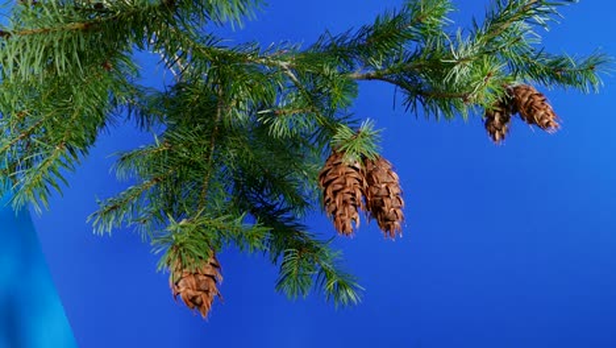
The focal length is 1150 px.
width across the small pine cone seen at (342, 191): 0.033 m.
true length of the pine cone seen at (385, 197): 0.065 m.
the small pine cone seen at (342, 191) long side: 0.067 m.
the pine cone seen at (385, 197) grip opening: 0.028 m.
